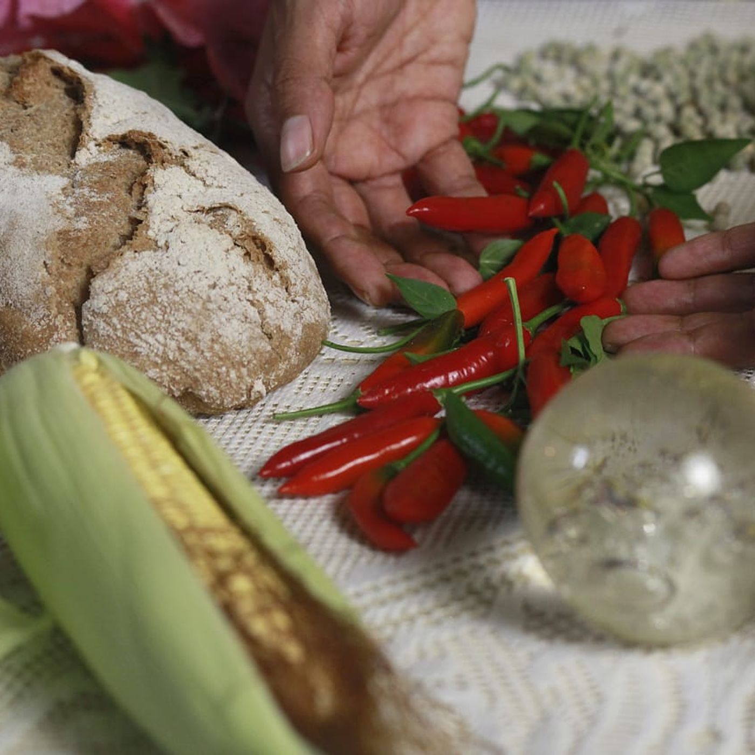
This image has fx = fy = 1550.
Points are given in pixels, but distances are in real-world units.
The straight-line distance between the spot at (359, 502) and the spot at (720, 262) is 0.24 m.
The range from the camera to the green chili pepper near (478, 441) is 0.61 m.
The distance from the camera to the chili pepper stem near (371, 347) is 0.73 m.
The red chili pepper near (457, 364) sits 0.67 m from the camera.
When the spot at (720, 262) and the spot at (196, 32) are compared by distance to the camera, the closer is the spot at (720, 262).
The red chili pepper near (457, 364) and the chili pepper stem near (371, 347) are 0.07 m apart.
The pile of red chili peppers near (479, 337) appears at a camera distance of 0.69 m.
